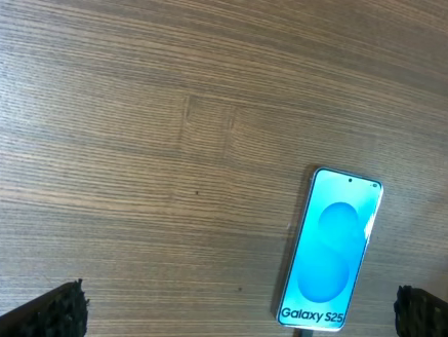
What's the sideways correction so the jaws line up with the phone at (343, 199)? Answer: Right by 86 mm.
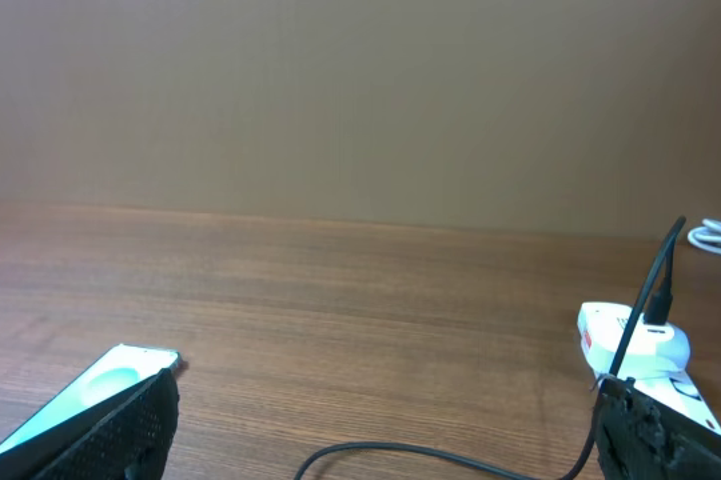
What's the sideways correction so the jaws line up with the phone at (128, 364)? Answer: Left by 217 mm.
